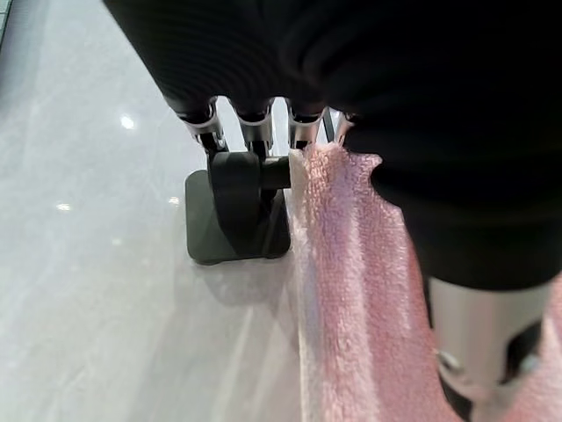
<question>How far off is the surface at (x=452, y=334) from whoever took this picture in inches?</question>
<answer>Around 2.9 inches.</answer>
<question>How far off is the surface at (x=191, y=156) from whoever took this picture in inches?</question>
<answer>Around 7.9 inches.</answer>
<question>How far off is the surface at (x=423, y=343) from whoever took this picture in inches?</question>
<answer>Around 6.0 inches.</answer>
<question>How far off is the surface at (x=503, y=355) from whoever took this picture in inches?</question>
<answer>Around 2.7 inches.</answer>
